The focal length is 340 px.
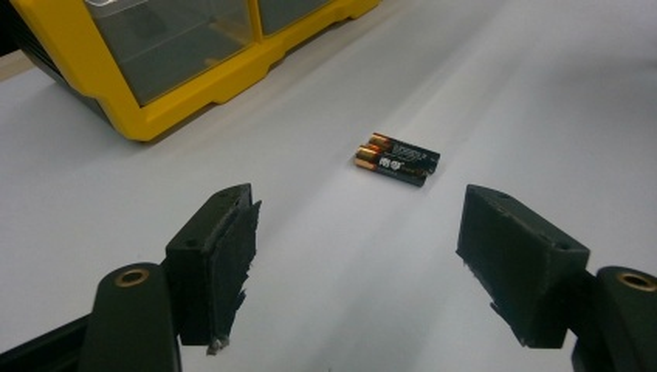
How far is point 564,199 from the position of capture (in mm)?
223

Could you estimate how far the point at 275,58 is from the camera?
303 mm

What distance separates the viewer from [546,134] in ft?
0.858

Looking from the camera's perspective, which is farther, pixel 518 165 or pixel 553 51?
pixel 553 51

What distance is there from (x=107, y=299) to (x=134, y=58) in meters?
0.205

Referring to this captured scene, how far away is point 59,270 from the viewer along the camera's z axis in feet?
0.631

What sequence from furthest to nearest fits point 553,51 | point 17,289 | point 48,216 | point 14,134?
point 553,51, point 14,134, point 48,216, point 17,289

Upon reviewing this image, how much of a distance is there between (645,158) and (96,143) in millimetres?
411

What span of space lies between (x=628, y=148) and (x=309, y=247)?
25.2 cm

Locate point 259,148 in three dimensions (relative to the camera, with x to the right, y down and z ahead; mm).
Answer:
(-52, -29, 252)

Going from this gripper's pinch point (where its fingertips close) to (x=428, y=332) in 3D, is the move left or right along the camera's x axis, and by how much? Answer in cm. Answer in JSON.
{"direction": "right", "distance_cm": 4.2}

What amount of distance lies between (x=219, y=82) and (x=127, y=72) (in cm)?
6.7

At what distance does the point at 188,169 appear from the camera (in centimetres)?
23.9

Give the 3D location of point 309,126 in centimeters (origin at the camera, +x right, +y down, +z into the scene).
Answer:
(-1.5, -4.7, 26.6)

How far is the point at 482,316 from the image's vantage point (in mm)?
177

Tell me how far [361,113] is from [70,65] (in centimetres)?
19.2

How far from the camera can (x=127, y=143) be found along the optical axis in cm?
25.5

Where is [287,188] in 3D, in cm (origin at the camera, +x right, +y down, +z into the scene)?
(-2.8, 0.1, 22.9)

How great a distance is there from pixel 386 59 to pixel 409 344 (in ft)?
0.837

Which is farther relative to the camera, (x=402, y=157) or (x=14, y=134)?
(x=14, y=134)

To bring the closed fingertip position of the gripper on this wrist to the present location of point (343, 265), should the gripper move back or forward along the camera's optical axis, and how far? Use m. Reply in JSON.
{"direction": "forward", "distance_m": 0.081}

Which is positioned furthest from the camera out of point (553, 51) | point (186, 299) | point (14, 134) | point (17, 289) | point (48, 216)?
point (553, 51)

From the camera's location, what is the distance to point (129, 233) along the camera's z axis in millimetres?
207

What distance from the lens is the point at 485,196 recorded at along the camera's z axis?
91mm

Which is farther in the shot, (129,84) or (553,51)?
(553,51)

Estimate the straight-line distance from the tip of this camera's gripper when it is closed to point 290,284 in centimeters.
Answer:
9.3

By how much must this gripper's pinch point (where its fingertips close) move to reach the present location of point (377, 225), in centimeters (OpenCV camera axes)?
(2.1, 1.7, 9.7)
